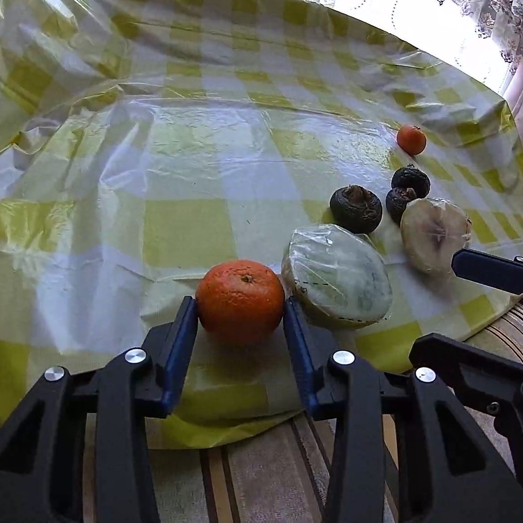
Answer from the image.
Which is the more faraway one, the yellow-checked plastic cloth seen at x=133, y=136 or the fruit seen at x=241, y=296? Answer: The yellow-checked plastic cloth, it's more distant.
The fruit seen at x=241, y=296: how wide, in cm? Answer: I'd say 3.7 cm.
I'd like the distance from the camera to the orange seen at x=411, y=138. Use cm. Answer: Estimated at 30.7 cm.
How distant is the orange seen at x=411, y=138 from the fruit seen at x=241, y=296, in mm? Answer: I get 340 mm.
